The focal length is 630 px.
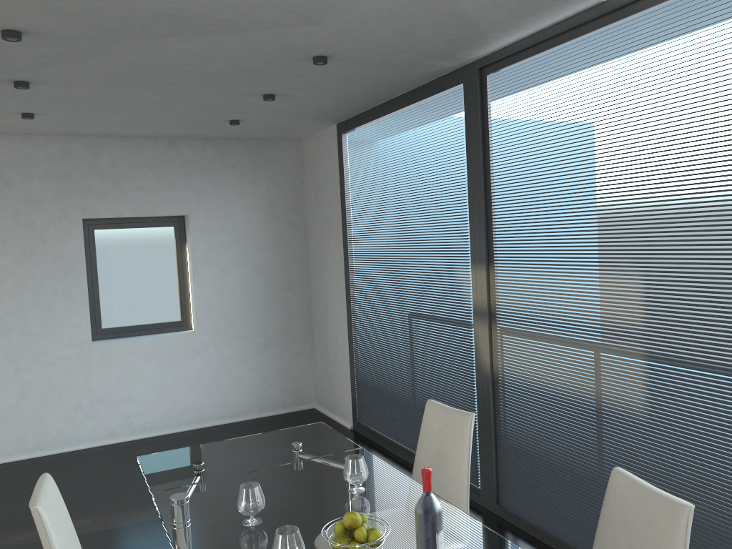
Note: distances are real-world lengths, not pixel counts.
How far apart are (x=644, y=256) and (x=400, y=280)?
7.09 feet

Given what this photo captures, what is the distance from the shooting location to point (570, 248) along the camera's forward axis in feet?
10.4

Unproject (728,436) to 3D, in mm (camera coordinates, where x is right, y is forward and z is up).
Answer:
(1396, 2440, -623)

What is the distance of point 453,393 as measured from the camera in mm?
4165

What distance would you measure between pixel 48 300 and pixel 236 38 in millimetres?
3385

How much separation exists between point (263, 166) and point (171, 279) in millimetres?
1387

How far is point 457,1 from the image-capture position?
273 centimetres

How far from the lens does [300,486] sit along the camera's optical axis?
2513mm

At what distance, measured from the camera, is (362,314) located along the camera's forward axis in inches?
209

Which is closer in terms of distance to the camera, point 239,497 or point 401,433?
point 239,497

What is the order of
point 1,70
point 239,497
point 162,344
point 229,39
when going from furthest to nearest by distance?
point 162,344, point 1,70, point 229,39, point 239,497

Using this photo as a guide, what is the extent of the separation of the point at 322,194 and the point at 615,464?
3736mm

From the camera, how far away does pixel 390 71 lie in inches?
152

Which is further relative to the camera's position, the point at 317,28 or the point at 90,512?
the point at 90,512

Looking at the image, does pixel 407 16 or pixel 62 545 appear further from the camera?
pixel 407 16

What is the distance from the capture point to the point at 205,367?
5.98m

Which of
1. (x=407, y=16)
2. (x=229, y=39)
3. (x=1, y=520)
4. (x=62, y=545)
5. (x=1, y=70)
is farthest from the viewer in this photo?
(x=1, y=520)

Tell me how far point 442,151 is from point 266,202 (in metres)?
2.56

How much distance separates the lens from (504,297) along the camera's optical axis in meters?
3.65

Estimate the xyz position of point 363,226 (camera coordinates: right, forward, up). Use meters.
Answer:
(-0.02, 5.19, 0.39)

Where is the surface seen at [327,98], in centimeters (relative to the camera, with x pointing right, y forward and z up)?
(-27, 449, 125)

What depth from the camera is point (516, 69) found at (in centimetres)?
342

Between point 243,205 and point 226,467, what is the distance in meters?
3.69
